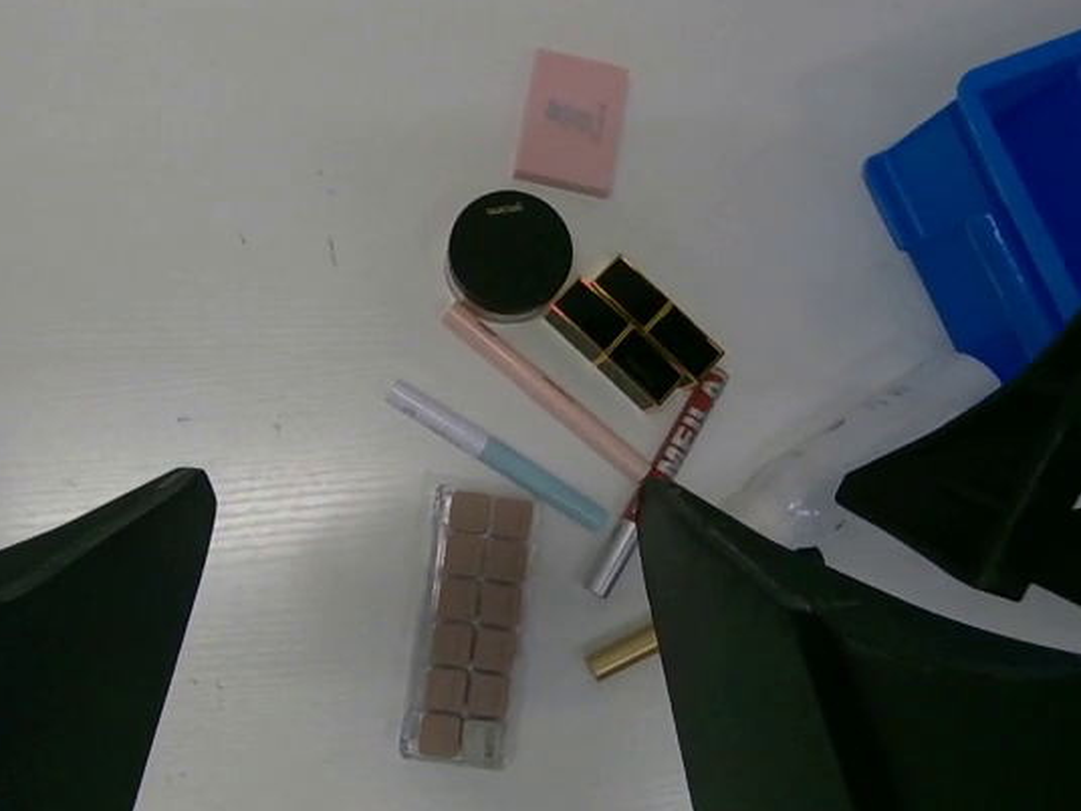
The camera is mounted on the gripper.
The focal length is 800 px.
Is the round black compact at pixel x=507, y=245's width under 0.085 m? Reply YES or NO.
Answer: YES.
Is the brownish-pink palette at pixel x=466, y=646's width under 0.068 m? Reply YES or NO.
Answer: YES.
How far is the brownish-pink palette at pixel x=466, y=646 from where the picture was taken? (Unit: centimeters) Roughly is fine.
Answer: It's about 37 cm away.
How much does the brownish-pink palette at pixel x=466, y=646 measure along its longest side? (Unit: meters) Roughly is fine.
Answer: About 0.12 m, I think.
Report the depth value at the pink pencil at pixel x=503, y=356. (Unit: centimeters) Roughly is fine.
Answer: Roughly 41 cm from the viewpoint.
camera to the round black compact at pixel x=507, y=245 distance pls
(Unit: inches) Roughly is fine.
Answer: It's 15 in away.
